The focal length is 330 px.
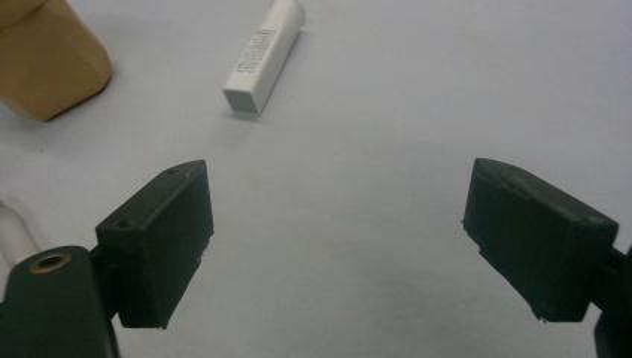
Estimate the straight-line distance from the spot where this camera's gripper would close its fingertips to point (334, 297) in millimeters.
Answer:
46

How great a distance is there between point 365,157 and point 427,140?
3.4 cm

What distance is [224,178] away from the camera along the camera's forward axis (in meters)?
0.170

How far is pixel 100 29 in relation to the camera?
0.878ft

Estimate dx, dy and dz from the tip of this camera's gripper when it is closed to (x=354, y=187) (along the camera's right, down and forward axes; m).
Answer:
(0.010, -0.002, 0.047)

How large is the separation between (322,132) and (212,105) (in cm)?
7.4

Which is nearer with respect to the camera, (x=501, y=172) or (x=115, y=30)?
(x=501, y=172)

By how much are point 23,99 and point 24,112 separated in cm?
1.1

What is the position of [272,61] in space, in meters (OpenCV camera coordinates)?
(-0.026, -0.070, 0.194)

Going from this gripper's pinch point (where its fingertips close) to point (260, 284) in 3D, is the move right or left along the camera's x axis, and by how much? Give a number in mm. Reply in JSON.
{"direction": "left", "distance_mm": 32}

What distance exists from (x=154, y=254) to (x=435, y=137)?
147 millimetres

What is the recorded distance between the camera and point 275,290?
135 millimetres

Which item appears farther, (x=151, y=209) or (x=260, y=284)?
(x=260, y=284)

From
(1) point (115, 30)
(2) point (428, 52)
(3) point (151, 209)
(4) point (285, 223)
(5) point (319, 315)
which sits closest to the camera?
(3) point (151, 209)

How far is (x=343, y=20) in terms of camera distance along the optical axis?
23.9cm

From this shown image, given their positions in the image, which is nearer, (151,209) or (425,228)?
(151,209)

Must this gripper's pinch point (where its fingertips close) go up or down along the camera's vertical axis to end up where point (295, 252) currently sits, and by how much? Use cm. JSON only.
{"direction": "down", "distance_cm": 2.6}

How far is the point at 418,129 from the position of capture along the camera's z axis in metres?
0.175

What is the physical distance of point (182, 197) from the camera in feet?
0.261

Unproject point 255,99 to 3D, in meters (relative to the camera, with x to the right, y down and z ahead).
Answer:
(-0.034, -0.045, 0.184)

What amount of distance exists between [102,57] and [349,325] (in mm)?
225

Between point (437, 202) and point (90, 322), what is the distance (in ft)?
0.449

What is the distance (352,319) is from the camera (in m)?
0.126

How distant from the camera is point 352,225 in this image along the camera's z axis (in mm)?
148

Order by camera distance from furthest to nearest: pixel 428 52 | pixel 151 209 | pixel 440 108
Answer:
pixel 428 52
pixel 440 108
pixel 151 209

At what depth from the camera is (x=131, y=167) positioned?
18.0cm

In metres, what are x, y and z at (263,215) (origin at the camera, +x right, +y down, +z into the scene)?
(-0.025, 0.018, 0.155)
